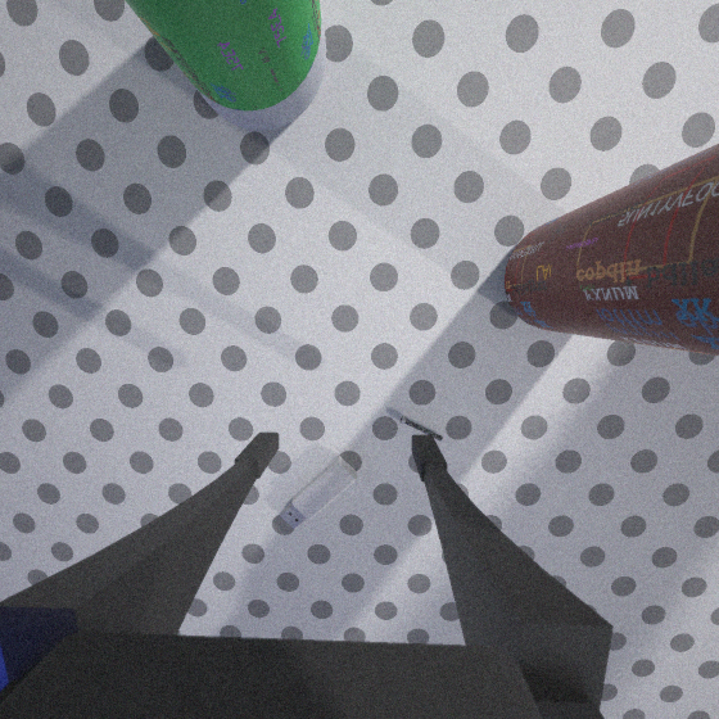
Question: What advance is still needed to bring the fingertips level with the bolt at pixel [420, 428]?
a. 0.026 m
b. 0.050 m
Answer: a

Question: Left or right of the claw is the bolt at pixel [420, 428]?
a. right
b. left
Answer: a

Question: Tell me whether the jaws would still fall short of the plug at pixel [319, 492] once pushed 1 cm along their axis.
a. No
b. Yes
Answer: b

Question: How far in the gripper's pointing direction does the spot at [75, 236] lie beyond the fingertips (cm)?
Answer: 2.7 cm

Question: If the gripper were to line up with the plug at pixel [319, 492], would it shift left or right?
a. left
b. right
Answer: a

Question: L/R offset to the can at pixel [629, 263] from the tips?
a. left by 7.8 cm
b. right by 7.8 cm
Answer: b

